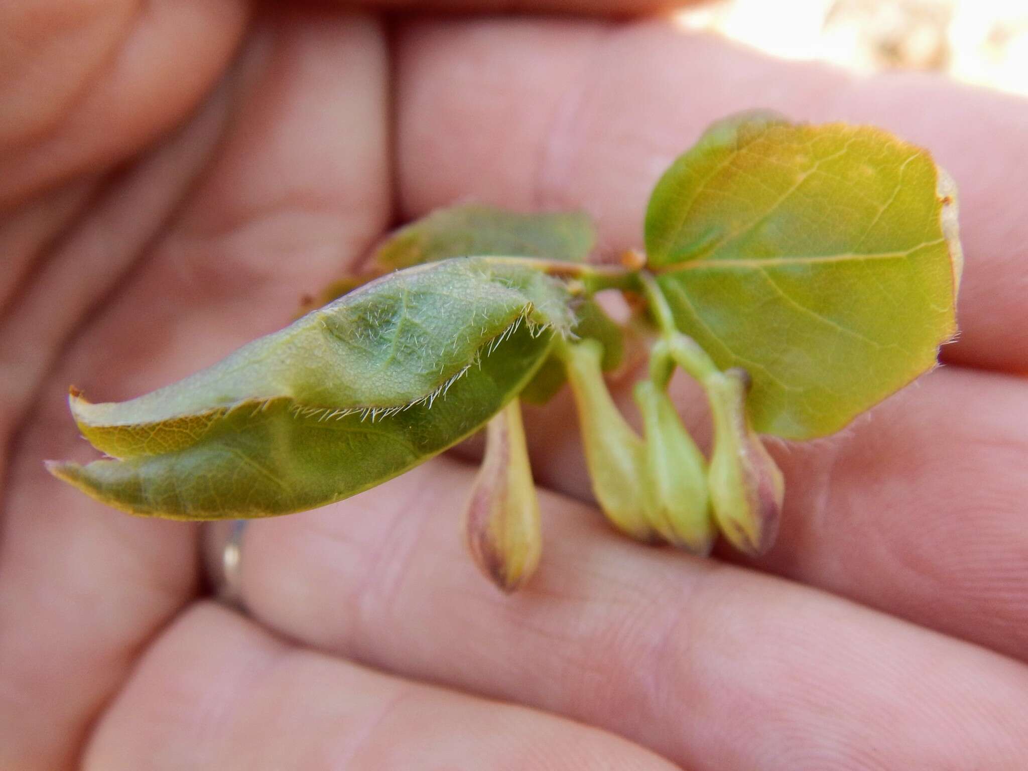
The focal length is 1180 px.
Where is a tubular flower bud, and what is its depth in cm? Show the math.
Pixel: (608, 443)
Endpoints: (576, 345), (638, 540)
Size in pixels = sqrt((638 - 576)**2 + (540 - 345)**2) = 205 px
Physical size ~ 1.6 cm
Distance = focal length * physical size / size in pixels = 1180 * 1.6 / 205 = 9.2 cm
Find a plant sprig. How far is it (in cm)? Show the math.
Pixel: (523, 323)
Endpoints: (60, 477), (961, 255)
Size in pixels = sqrt((961 - 60)**2 + (477 - 255)**2) = 928 px
Physical size ~ 6.4 cm
Distance = focal length * physical size / size in pixels = 1180 * 6.4 / 928 = 8.1 cm
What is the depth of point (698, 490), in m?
0.085
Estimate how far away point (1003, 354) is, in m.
0.096
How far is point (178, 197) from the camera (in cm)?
12.0
